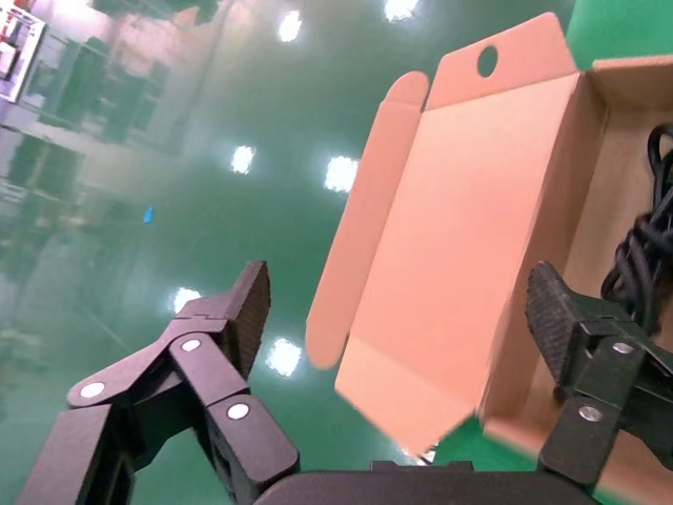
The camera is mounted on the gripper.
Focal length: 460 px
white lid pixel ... No white lid in view
distance camera to the point at column 451, row 369 ... 32 centimeters
